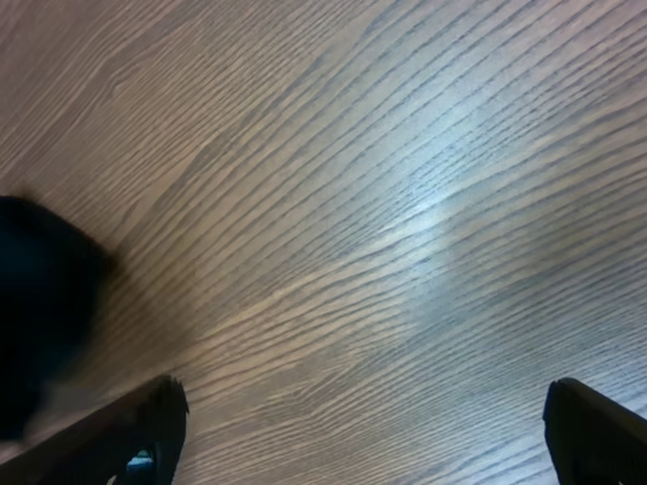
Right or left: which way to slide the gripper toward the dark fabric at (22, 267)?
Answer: left
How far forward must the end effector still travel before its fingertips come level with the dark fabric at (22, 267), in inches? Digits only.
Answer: 9.4
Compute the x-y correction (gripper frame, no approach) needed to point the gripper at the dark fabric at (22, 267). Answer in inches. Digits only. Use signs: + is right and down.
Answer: [-11.1, 3.8]
